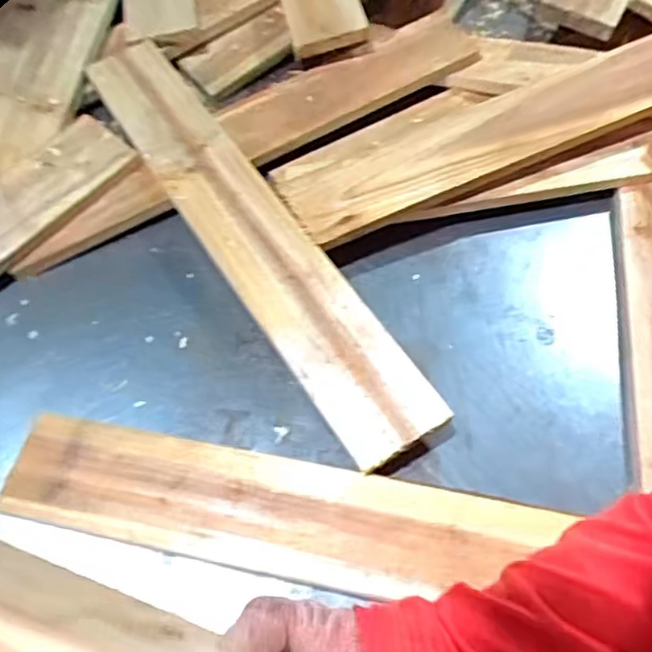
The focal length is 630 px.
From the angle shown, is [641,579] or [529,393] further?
[529,393]

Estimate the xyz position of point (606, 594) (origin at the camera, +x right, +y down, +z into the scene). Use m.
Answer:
(0.131, 0.125, 0.295)

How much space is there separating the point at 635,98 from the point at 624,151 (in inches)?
1.90

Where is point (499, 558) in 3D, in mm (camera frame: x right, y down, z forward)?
(114, 152, 416)

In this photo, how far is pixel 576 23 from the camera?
0.660 metres

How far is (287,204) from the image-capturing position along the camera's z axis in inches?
22.21

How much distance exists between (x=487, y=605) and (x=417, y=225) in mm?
357

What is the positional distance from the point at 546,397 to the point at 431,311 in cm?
11.7

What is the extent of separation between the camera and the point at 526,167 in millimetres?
580

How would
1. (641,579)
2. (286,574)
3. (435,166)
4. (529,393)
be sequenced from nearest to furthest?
(641,579), (286,574), (529,393), (435,166)

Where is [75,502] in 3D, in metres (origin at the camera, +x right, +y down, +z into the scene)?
(-0.179, 0.126, 0.452)

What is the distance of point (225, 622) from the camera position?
40.3 cm

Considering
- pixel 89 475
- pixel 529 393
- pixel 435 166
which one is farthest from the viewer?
pixel 435 166

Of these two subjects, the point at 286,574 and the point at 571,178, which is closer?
the point at 286,574

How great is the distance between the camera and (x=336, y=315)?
20.13 inches

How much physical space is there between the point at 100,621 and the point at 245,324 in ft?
0.960

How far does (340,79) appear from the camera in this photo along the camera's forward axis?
2.175 feet

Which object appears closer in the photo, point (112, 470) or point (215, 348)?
point (112, 470)

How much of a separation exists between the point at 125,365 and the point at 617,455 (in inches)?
15.58

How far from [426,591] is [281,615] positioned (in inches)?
5.38

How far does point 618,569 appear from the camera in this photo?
0.296 metres

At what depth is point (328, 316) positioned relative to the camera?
51.0 centimetres

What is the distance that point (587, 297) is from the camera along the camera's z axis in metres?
0.571
